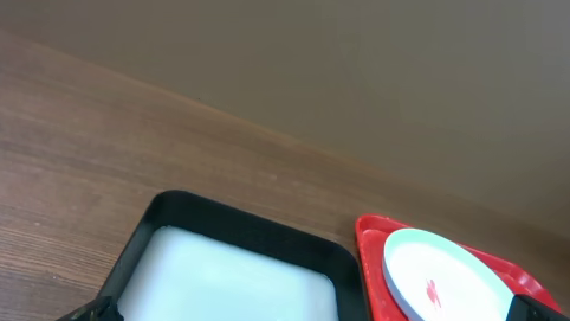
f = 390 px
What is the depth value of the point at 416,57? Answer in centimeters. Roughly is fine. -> Looks like 57 centimeters.
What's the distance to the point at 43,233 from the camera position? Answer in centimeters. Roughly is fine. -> The depth is 29 centimeters.
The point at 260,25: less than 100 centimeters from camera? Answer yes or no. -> yes
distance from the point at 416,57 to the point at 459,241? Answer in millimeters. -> Looks like 284 millimeters.
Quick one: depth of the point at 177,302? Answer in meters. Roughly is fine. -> Roughly 0.28 meters.
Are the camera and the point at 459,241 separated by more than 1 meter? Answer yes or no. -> no
